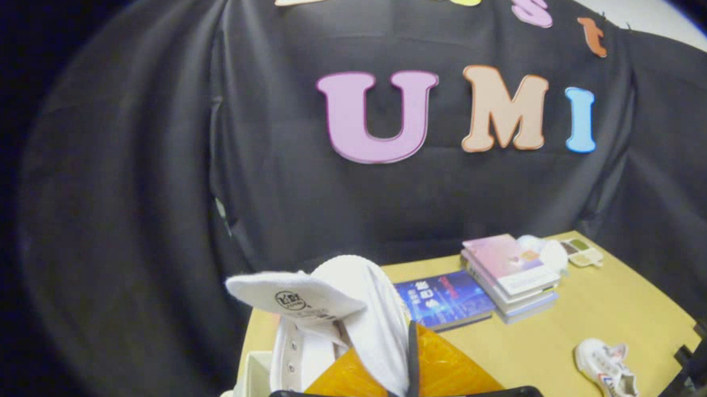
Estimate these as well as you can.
**Taking depth into account, what's the distance between the spot at pixel (387,169) and the tabletop near (607,311)?
[A] 30.9 inches
[B] 15.1 inches**
[A] 30.9 inches

**Taking depth into account, what's the distance between the spot at pixel (451,377) and the spot at pixel (571,261)?
[A] 66.0 inches
[B] 34.3 inches**
[B] 34.3 inches

**Taking depth into account, what's the distance between the spot at pixel (522,162) and the spot at pixel (549,73)?
[A] 9.7 inches
[B] 16.5 inches
[C] 47.5 inches
[D] 28.0 inches**
[B] 16.5 inches

**Taking depth into account, what's the distance between the spot at pixel (229,123) and the spot at pixel (435,327)?
[A] 31.6 inches
[B] 50.8 inches**
[A] 31.6 inches

**Guess how far the spot at pixel (387,169) is from the lens.
[A] 16.5 inches
[B] 29.9 inches**
[B] 29.9 inches

**Given 18 inches, is the spot at pixel (522,162) nearer the camera than that?
[A] Yes
[B] No**
[B] No

